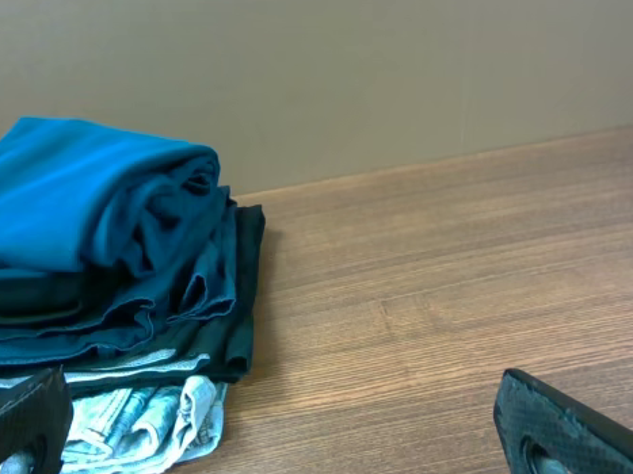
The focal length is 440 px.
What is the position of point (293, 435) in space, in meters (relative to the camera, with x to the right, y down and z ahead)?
(-0.015, 0.127, 0.280)

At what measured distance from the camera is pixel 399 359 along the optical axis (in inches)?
12.74

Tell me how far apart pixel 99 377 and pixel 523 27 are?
59.5 centimetres

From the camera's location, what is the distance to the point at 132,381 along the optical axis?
0.912 ft

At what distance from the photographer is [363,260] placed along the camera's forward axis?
1.437 ft

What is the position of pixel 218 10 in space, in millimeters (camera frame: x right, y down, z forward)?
(-113, -262, 497)

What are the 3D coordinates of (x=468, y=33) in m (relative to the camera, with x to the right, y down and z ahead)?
(0.184, -0.249, 0.547)

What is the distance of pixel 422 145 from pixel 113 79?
1.351 feet

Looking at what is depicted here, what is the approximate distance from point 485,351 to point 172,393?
0.219 metres

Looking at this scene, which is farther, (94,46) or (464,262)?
(94,46)

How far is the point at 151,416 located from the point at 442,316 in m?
0.227

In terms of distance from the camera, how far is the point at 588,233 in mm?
429

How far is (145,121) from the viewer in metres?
0.553

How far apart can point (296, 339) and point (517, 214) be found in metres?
0.276

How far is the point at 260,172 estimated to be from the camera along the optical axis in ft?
2.002

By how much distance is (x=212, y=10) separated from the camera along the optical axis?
496mm

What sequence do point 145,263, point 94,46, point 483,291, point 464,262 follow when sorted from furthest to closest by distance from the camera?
point 94,46
point 464,262
point 483,291
point 145,263

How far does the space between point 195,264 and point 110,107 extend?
1.074 feet

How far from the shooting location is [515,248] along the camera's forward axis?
422 mm

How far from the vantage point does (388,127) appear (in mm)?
599

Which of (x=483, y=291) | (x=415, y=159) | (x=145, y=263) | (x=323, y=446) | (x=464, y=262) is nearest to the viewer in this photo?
(x=323, y=446)

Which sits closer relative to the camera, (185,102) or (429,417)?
(429,417)

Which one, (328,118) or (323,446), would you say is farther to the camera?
(328,118)
